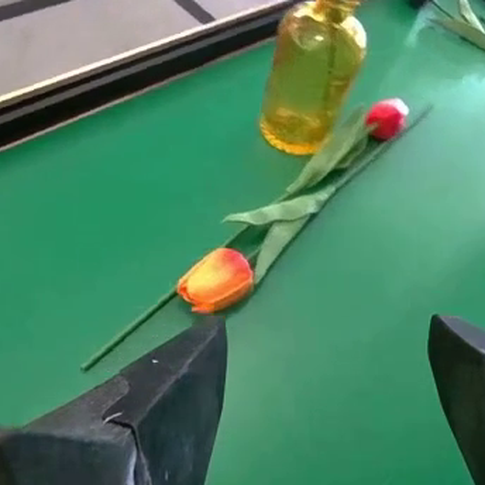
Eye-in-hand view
From where the camera stands, is the orange tulip near (x=215, y=277) or the yellow vase near (x=315, y=78) closer?

the orange tulip

How broad is the red tulip near (x=387, y=116)?

33 mm

Tell me how wide the orange tulip near (x=215, y=277) is.

44 mm

I want to know how far the green table near (x=43, y=241) is from the orange tulip near (x=215, y=277).

116 mm

